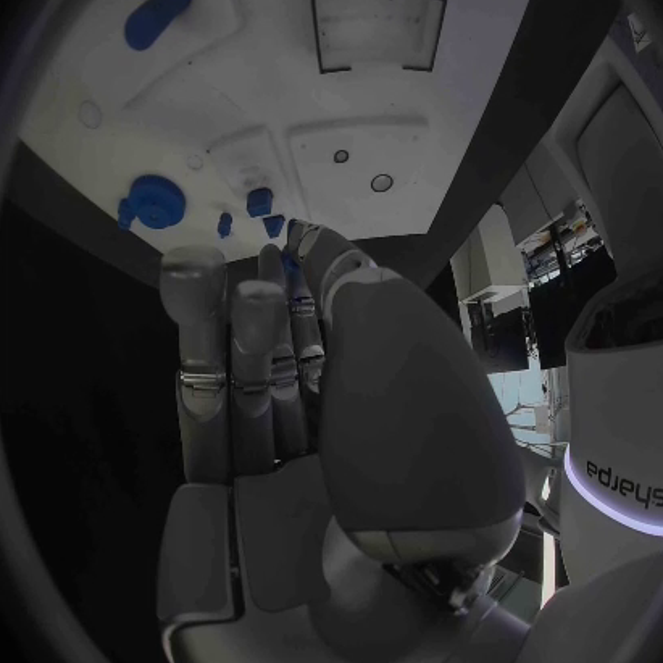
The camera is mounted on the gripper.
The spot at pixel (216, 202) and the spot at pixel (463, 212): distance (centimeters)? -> 30.4
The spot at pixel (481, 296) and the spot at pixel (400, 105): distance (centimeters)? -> 169.2
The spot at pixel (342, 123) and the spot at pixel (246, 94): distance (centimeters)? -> 7.2
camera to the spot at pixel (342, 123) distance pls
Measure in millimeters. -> 133
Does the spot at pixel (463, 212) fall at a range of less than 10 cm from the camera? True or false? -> False.
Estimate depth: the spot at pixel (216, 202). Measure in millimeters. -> 195
